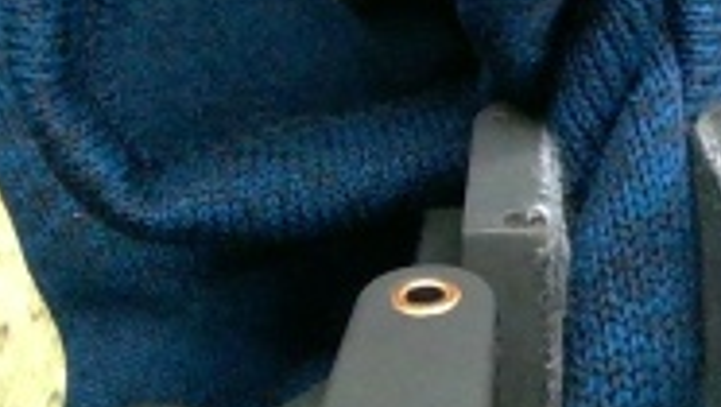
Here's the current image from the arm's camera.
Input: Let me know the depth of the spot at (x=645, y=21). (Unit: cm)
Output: 9
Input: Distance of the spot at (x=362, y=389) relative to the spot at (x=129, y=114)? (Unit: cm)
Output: 6
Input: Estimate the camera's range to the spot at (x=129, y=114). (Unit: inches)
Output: 4
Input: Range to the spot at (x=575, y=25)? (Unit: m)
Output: 0.09
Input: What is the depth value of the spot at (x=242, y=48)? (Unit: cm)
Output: 12
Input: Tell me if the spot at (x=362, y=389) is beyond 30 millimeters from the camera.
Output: yes
